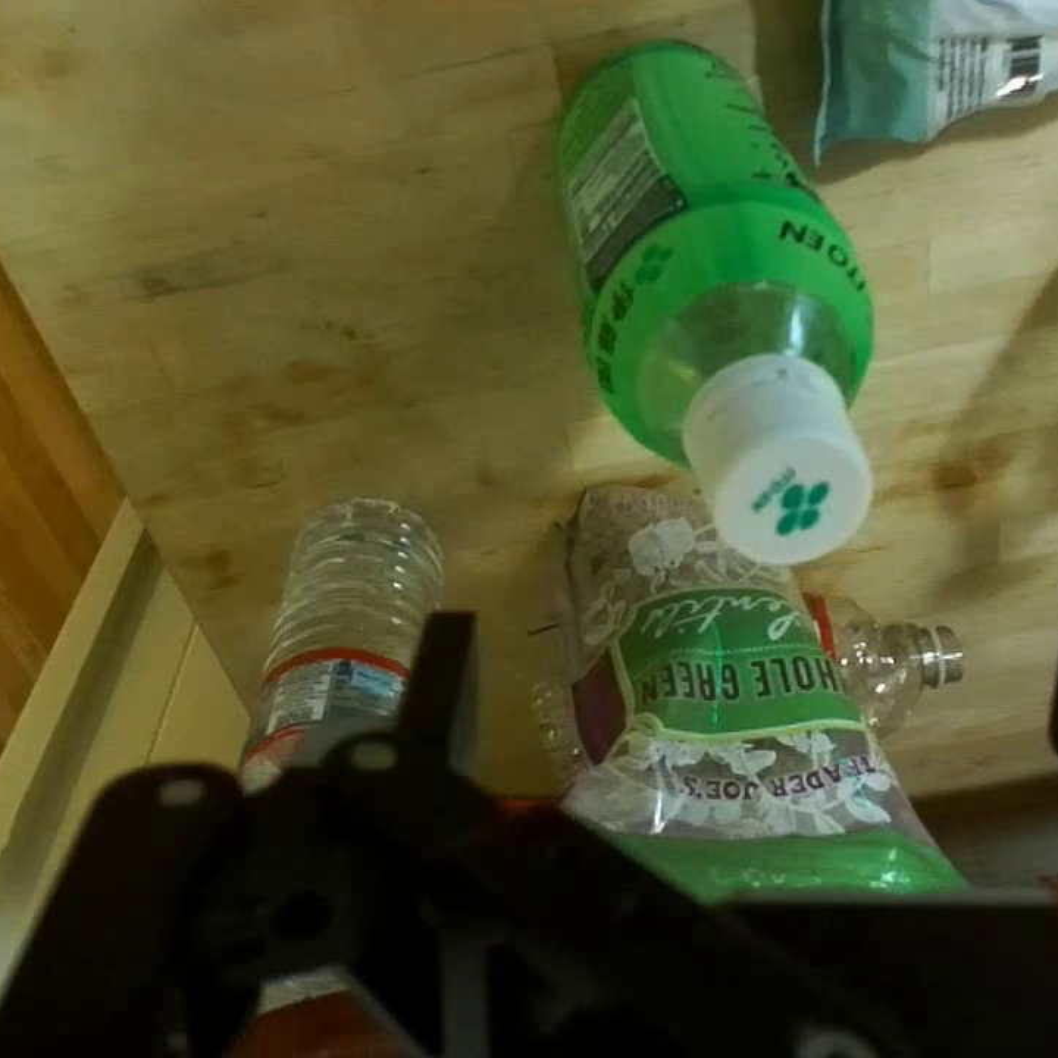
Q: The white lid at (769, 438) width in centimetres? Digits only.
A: 3
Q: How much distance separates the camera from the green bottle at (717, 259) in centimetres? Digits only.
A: 22
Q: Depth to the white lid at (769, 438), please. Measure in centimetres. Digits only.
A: 19
